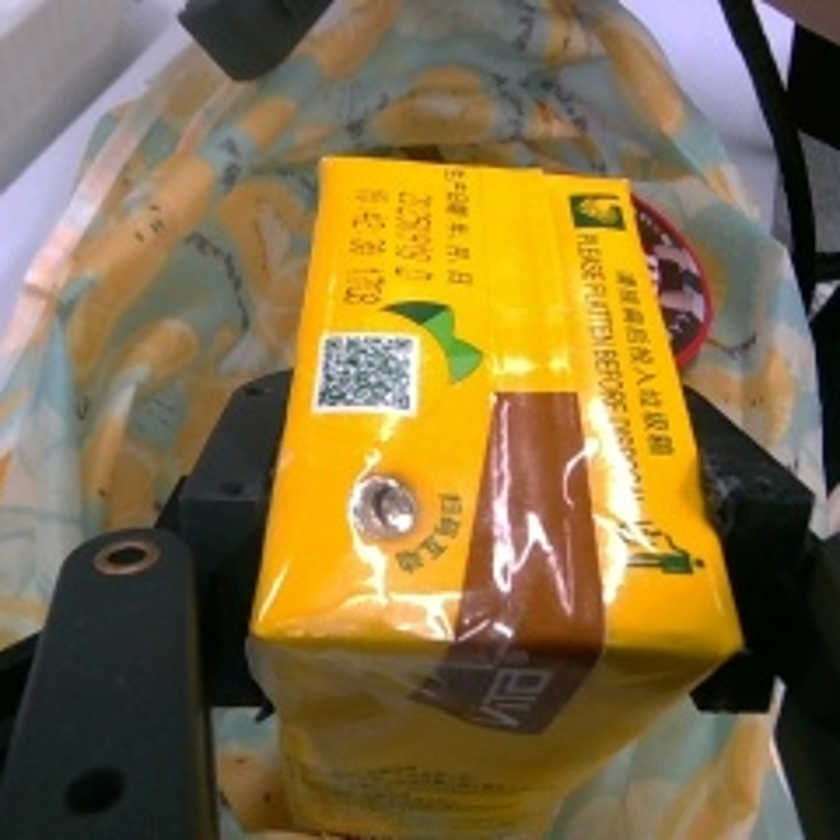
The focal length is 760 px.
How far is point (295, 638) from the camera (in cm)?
6.5
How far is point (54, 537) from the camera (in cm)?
12.8
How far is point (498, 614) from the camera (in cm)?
6.7
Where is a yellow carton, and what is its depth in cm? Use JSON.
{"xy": [491, 610], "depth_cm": 6.7}
